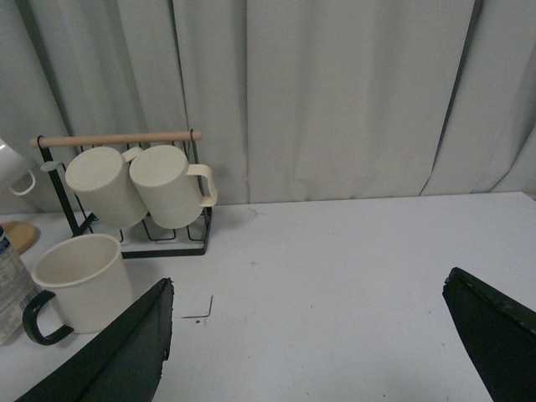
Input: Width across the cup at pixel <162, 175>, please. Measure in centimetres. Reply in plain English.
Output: Best guess: 9.4cm.
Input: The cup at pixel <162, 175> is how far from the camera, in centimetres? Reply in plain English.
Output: Roughly 42.5cm from the viewpoint.
